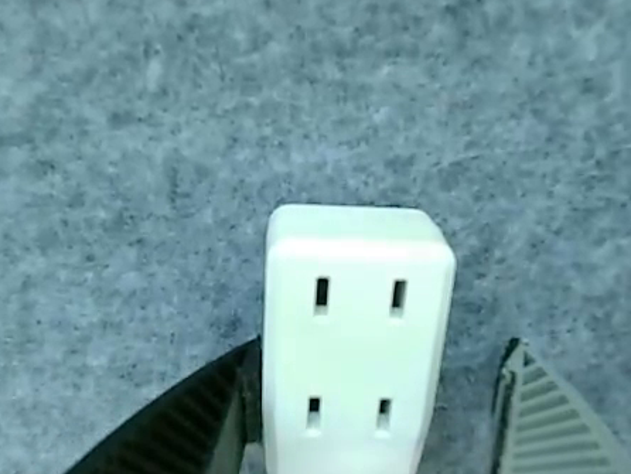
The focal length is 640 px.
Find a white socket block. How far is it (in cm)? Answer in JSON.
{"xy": [357, 276], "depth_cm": 10.0}
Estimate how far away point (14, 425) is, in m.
0.135
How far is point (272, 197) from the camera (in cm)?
11.7
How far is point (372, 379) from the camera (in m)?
0.108
